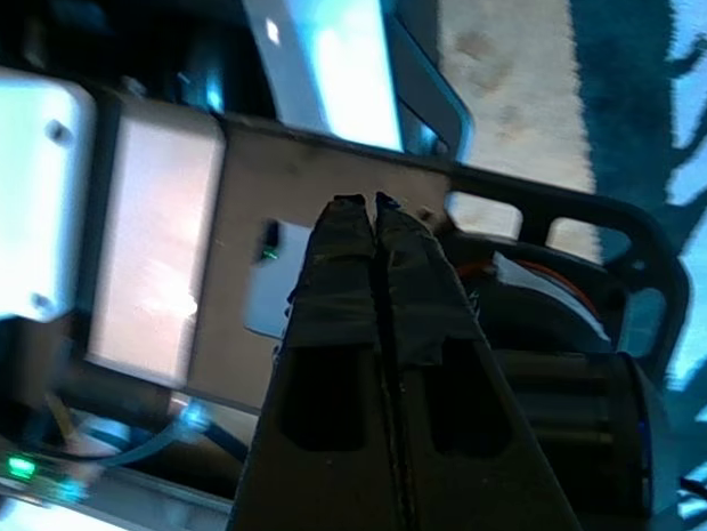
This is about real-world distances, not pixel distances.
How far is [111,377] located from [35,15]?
297 millimetres

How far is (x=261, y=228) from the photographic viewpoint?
1.186 ft

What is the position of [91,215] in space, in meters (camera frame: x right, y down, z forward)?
(-0.140, -0.027, 0.385)

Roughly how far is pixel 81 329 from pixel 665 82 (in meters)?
0.565

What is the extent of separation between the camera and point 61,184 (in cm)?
37.8

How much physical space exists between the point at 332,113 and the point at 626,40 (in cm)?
32.3

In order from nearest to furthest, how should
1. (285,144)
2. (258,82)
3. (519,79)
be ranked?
(285,144), (258,82), (519,79)

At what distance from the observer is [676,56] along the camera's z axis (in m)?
0.676

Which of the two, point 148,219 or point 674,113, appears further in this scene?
point 674,113

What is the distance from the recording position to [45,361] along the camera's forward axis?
1.353ft

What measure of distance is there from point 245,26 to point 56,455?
29.9 cm

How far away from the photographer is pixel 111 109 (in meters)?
0.367

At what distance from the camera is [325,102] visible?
0.504 metres

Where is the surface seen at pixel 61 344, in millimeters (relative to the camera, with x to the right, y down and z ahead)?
(-166, 44, 407)

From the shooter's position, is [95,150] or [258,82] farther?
[258,82]

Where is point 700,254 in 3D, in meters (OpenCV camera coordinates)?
(0.378, -0.013, 0.834)

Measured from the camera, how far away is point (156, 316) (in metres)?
0.387

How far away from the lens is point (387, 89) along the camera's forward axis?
0.496 metres

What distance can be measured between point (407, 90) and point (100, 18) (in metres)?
0.224

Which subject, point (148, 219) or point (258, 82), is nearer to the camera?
point (148, 219)

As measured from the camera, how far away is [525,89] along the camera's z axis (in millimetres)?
734

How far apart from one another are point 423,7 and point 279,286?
0.885ft

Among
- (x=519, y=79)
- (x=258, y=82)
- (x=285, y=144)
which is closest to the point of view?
(x=285, y=144)
